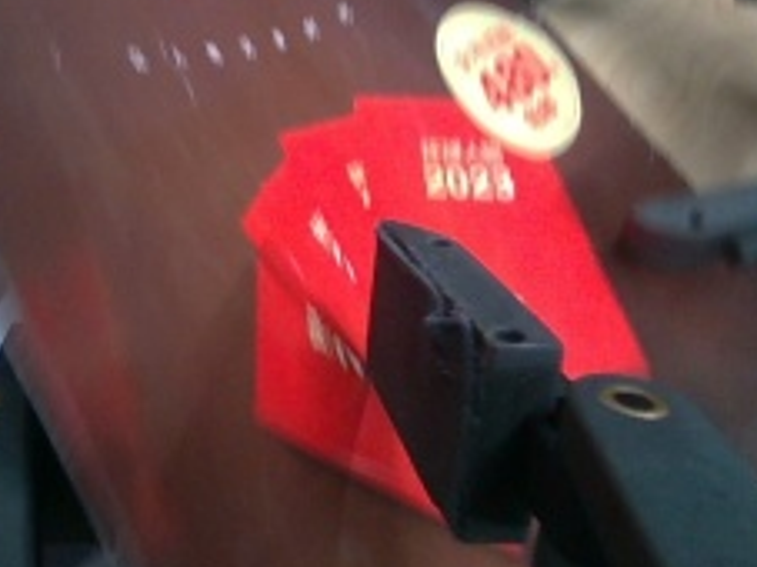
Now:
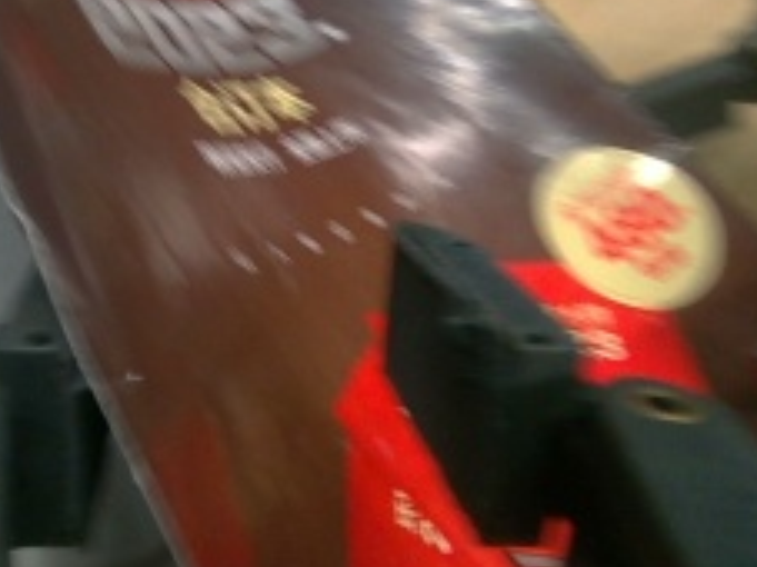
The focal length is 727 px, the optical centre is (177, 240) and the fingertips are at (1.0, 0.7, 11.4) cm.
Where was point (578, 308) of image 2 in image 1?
[475, 150]
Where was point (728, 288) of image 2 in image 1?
[587, 140]
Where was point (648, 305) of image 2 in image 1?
[529, 152]
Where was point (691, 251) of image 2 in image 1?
[556, 104]
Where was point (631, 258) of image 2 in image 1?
[513, 107]
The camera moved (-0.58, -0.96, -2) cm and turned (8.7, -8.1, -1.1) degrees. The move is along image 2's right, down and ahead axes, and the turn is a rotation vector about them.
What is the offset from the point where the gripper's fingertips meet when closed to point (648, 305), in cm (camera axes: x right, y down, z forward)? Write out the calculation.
Same point in image 1: (529, 152)
Lens distortion: too large to triangulate
Depth ≈ 17.8 cm
Right of the camera ≈ 11.7 cm
Down from the camera ≈ 1.6 cm
Offset = (right, down, depth) - fingertips = (11.7, 1.6, 17.8) - (1.0, 0.7, 11.4) = (10.7, 0.9, 6.4) cm
Would closing now pinch that exact spot? no
